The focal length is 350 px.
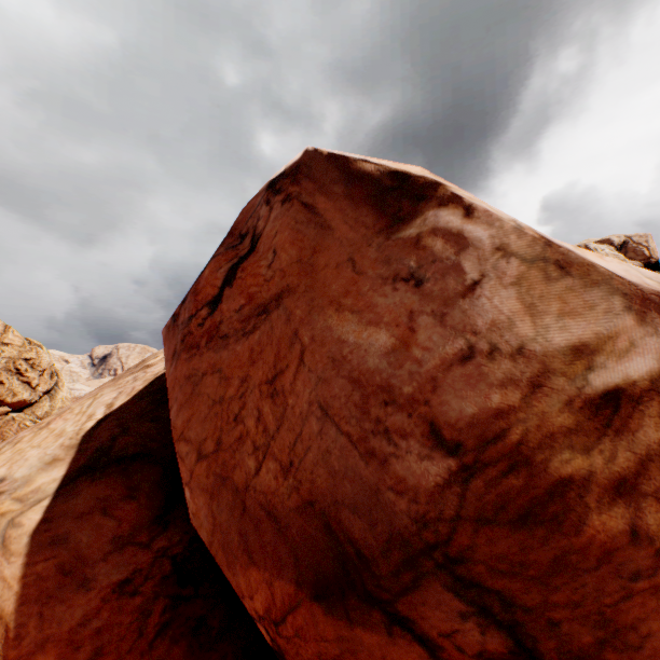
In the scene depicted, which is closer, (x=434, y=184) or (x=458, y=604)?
(x=458, y=604)

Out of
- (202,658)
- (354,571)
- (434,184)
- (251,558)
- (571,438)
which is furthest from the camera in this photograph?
(202,658)

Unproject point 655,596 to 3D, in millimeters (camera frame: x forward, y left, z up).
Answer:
(3367, -3223, -2642)

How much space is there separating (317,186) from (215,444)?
5.31m

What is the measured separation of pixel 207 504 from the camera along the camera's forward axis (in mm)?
6748

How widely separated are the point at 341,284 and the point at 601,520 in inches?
165

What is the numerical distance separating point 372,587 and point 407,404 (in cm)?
223

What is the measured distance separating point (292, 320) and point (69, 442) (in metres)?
7.64

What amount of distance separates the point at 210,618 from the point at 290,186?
400 inches

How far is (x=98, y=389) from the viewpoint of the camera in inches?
553

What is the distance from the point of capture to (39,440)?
9559 mm

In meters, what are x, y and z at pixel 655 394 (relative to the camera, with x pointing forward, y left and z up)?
(3.50, -3.34, -0.66)

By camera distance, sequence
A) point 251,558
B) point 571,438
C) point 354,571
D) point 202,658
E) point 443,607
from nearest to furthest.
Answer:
point 571,438 → point 443,607 → point 354,571 → point 251,558 → point 202,658

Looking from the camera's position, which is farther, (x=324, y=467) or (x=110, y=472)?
(x=110, y=472)

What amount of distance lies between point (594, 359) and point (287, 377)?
13.4 ft

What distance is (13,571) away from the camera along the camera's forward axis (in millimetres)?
7299

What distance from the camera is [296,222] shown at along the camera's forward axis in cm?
648

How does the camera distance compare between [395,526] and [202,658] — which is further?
[202,658]

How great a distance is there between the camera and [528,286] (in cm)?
413

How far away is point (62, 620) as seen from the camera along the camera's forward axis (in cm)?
707

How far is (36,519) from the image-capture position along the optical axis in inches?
300

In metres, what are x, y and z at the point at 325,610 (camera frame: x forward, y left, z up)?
(4.65, 0.06, -3.81)

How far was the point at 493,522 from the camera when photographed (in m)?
3.58
